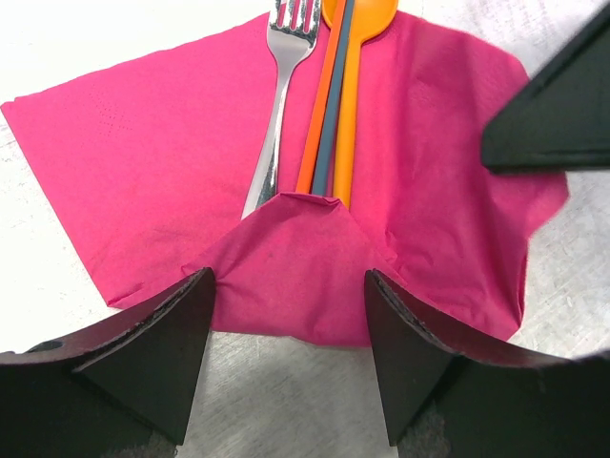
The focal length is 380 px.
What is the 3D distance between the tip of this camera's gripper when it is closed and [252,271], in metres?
0.016

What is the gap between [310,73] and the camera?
0.189 meters

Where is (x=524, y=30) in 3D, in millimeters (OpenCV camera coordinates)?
(135, -123, 225)

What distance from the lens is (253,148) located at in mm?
173

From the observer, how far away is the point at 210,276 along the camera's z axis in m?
0.143

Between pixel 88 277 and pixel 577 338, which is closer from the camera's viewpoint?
pixel 88 277

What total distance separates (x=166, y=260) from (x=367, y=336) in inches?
3.43

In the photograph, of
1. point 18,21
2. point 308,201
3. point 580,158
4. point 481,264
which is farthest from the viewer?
point 18,21

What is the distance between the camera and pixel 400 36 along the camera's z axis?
196 millimetres

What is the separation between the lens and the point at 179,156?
16.7 cm

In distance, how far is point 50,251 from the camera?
0.149 meters

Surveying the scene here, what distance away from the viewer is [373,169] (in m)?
0.177

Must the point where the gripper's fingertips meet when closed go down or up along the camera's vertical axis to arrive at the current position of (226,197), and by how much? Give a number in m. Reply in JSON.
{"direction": "up", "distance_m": 0.033}

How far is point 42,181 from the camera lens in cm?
15.6

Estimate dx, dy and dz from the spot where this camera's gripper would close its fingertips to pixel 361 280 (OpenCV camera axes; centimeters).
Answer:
(2.9, 0.2, 0.5)

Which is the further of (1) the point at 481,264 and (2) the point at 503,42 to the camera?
(2) the point at 503,42

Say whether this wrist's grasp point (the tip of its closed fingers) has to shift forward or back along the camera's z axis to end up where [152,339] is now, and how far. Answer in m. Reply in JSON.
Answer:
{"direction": "back", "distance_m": 0.060}

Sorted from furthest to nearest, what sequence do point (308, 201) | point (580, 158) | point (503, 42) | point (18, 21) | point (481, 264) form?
point (503, 42)
point (18, 21)
point (308, 201)
point (481, 264)
point (580, 158)

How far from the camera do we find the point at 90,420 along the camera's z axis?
0.213ft

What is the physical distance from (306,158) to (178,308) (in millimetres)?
90

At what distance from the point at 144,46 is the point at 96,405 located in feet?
0.576

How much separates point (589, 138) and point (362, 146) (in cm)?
10.3

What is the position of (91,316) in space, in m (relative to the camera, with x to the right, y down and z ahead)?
(-0.082, 0.032, 0.144)

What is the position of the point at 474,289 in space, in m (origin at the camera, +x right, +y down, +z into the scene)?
(0.065, 0.021, 0.142)

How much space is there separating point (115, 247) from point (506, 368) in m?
0.148

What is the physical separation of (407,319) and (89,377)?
0.227 ft

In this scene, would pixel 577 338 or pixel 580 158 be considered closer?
pixel 580 158
